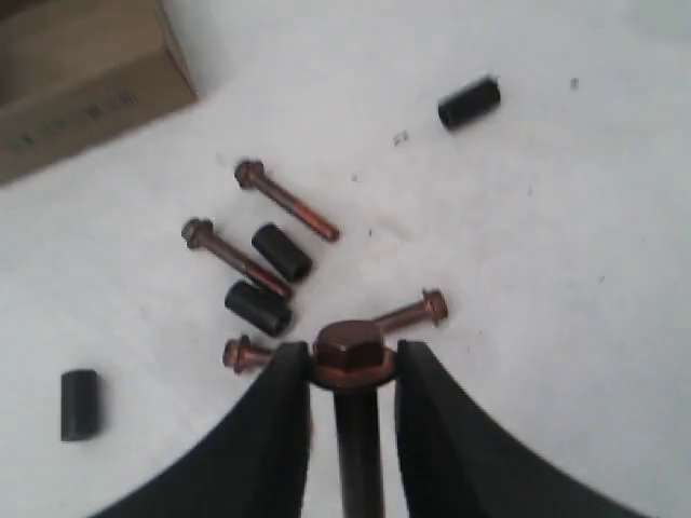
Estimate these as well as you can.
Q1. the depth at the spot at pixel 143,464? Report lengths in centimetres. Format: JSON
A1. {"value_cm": 27}

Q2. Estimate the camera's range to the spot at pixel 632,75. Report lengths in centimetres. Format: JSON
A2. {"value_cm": 32}

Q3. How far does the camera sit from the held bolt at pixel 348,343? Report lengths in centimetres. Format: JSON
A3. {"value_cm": 11}

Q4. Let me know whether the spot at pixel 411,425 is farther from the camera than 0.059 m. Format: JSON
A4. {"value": true}

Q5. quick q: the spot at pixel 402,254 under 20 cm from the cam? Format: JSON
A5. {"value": false}

